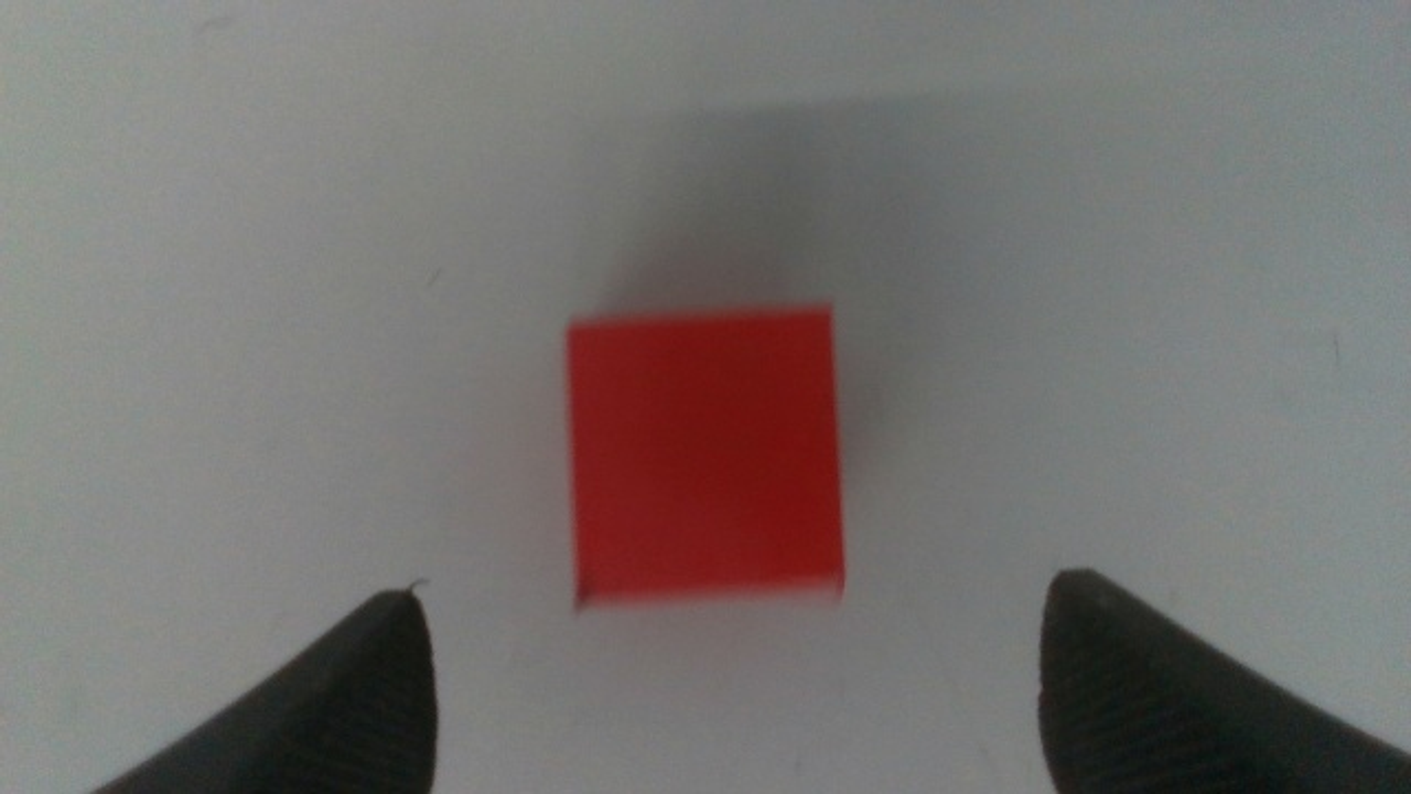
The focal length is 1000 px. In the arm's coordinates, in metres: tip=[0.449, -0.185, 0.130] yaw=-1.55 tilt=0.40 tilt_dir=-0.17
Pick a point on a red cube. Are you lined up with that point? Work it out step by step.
Red cube: at (702, 404)
Spot straight below the gripper: (711, 567)
Error right in the image ≈ 0.000 m
Error up in the image ≈ 0.029 m
Image right, in the arm's axes = (cos(yaw), sin(yaw)) = (cos(-1.55), sin(-1.55)) = (0.021, -1.000)
Image up, in the arm's axes = (-sin(yaw), cos(yaw)) = (1.000, 0.021)
Move = error right · image right + error up · image up = 0.000 · (0.021, -1.000) + 0.029 · (1.000, 0.021) = (0.029, 0.001) m
Goal = tip + move = (0.449, -0.185) + (0.029, 0.001) = (0.478, -0.184) m
Length of the move = √(0.029² + 0.001²) = 0.029 m
Lined up (within 0.02 m)? 0.029 ≥ 0.02, so no
